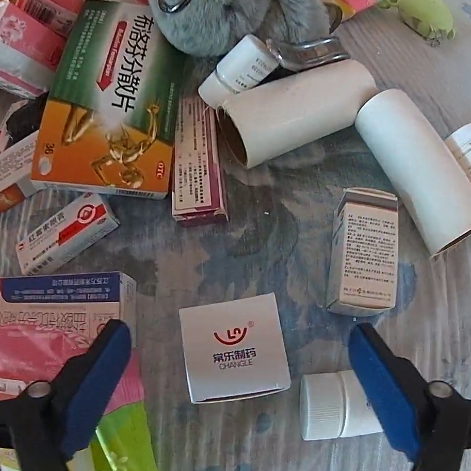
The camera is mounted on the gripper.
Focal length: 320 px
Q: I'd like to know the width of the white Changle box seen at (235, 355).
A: Roughly 3.6cm
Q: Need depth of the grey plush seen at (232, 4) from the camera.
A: Roughly 14.9cm
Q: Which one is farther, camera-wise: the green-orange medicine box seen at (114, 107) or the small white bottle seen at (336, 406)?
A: The green-orange medicine box
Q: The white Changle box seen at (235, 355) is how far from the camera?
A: Roughly 10.5cm
